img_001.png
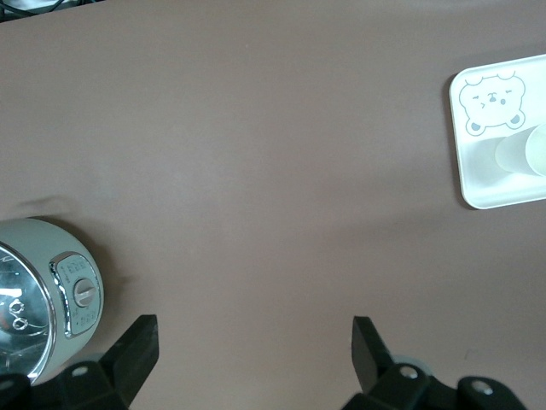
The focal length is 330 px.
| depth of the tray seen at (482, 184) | 52.7 cm |
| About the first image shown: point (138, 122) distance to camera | 53.8 cm |
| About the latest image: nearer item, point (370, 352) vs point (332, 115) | point (370, 352) |
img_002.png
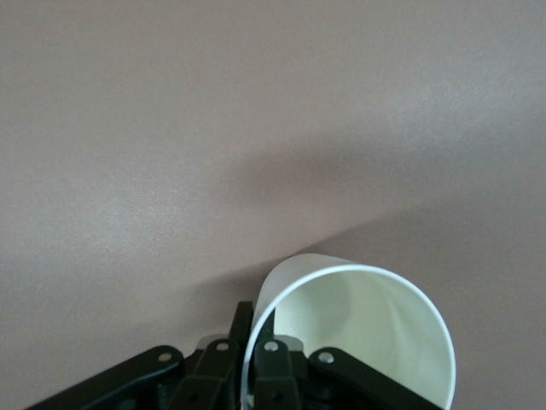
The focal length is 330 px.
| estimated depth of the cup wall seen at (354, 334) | 19.1 cm |
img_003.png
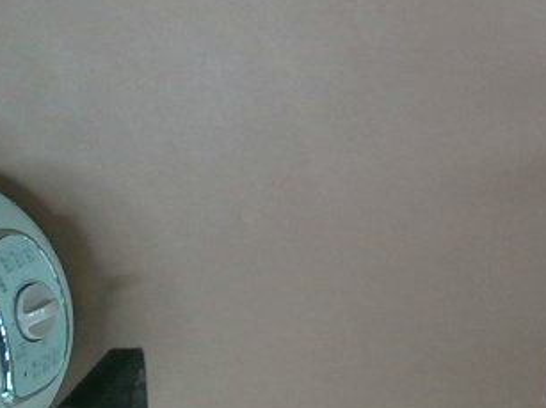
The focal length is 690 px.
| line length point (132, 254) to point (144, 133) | 10.1 cm |
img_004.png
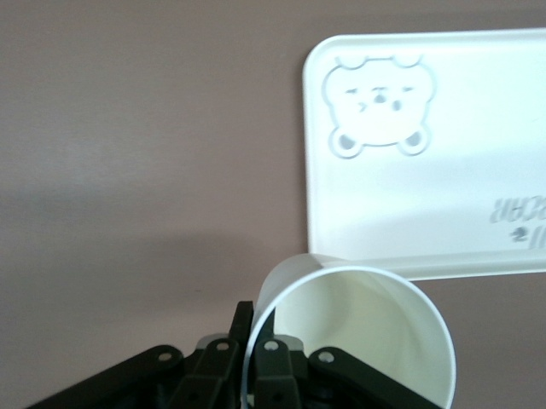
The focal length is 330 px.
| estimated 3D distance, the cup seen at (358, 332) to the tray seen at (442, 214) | 17.8 cm |
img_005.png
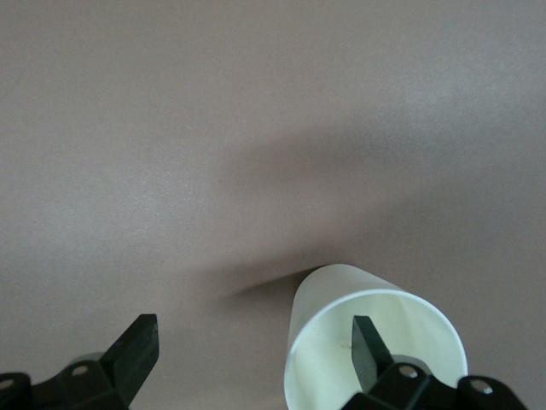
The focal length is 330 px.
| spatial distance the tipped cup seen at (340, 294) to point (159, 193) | 13.0 cm |
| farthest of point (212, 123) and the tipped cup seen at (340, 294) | point (212, 123) |
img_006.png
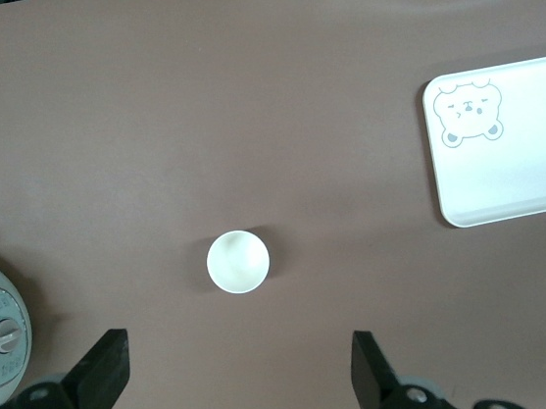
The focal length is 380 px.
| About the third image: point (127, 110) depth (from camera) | 58.0 cm |
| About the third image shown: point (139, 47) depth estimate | 56.8 cm |
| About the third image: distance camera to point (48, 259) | 57.2 cm |
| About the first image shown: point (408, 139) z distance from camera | 52.8 cm |
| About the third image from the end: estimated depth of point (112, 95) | 28.8 cm |
